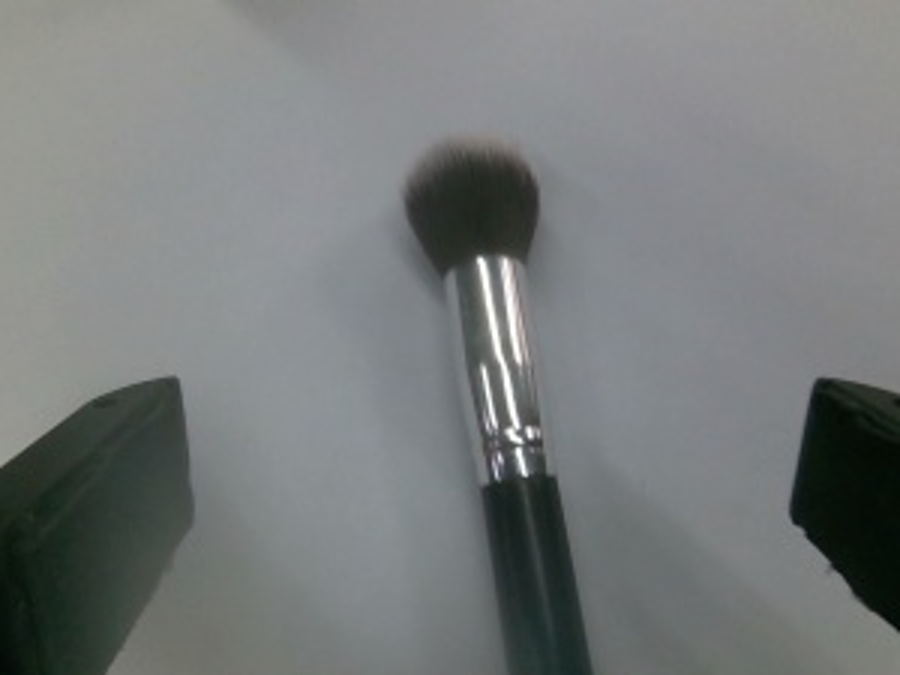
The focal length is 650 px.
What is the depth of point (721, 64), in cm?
18.5
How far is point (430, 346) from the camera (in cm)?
16.3
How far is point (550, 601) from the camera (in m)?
0.12
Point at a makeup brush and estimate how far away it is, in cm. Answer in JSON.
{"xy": [472, 187], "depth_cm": 14.8}
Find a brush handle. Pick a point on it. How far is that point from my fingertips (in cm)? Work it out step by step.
Where the fingertips would meet: pixel (482, 397), depth ≈ 11.2 cm
Brush handle: pixel (544, 637), depth ≈ 12.4 cm
Forward = object depth - fingertip depth = 12.4 - 11.2 = 1.2 cm
Right of the fingertips ≈ 1.3 cm
Down from the fingertips ≈ 4.6 cm
Straight-line distance = √(forward² + right² + down²) = √(1.2² + 1.3² + 4.6²) = 4.9 cm
